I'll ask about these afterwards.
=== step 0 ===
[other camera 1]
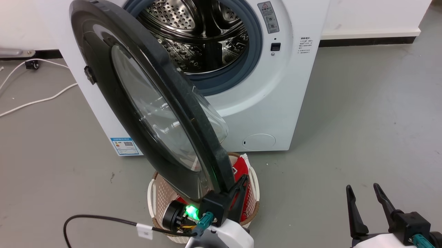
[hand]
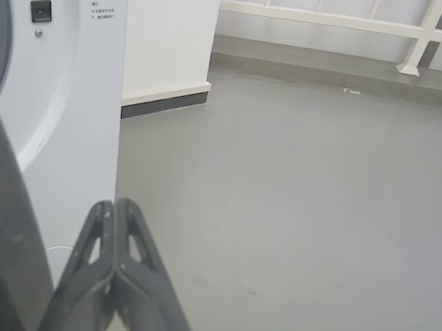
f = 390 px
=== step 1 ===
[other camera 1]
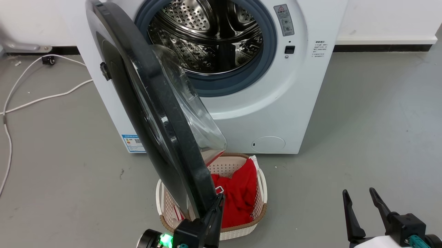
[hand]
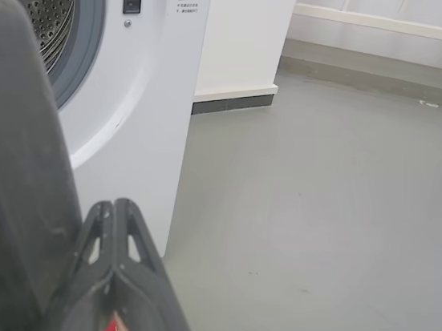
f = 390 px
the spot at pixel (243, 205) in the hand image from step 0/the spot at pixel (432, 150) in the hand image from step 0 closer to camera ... spot at pixel (243, 205) in the hand image from step 0
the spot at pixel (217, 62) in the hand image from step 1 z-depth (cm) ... 129
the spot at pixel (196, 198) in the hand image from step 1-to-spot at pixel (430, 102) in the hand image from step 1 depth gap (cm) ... 80
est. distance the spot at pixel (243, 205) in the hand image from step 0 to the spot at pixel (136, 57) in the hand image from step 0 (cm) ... 54
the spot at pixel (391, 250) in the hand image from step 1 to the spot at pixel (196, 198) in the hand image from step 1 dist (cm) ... 44
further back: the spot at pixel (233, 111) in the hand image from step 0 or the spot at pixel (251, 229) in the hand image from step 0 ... spot at pixel (233, 111) in the hand image from step 0
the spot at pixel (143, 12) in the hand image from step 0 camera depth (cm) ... 112
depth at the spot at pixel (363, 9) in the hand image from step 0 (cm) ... 193
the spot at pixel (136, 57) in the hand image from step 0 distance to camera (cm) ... 116
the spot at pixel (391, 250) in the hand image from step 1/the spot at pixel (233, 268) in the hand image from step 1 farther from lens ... spot at pixel (391, 250) in the hand image from step 1
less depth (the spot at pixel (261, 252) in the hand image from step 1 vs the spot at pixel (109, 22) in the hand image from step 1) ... spot at pixel (109, 22) in the hand image from step 1
